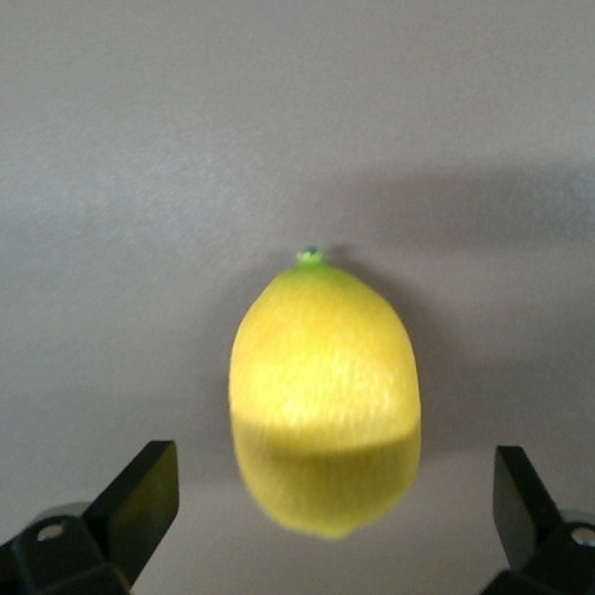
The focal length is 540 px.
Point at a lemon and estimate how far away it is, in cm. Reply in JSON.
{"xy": [325, 380], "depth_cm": 15.6}
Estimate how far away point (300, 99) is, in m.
0.197
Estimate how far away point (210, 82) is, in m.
0.195
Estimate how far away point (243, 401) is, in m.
0.163
